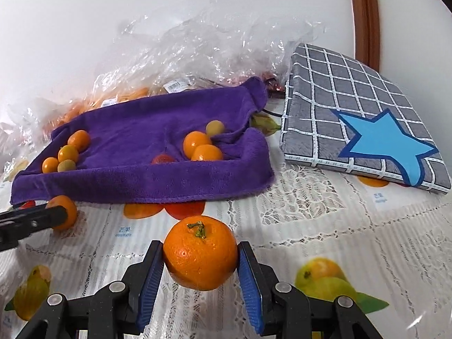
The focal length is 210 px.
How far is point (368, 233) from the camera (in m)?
0.134
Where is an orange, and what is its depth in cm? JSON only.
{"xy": [200, 254], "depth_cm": 10.1}
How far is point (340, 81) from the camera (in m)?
0.263
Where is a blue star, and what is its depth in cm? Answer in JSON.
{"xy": [379, 137], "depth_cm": 18.6}
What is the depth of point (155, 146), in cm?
27.2
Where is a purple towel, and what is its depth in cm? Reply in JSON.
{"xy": [114, 171], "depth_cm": 19.4}
